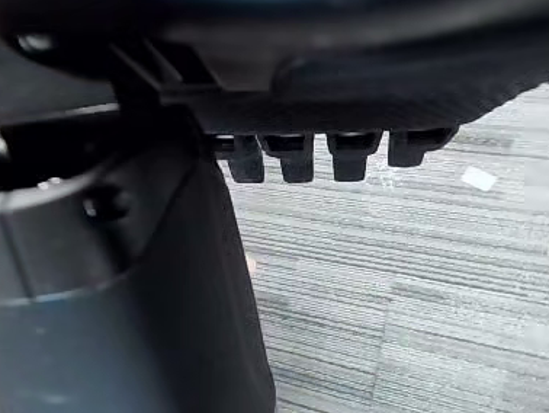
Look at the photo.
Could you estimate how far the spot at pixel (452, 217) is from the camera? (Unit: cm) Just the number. 58.1
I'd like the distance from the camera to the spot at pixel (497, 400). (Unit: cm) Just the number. 49.6
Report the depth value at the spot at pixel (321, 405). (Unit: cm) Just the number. 56.7
